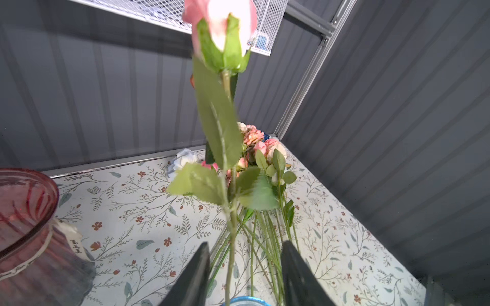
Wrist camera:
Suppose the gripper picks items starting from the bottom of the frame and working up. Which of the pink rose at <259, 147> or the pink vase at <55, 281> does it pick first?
the pink vase
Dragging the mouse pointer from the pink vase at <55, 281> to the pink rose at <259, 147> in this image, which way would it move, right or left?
right
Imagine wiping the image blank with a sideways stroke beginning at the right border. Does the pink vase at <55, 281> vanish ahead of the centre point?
no
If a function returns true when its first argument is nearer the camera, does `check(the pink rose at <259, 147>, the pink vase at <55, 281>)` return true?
no
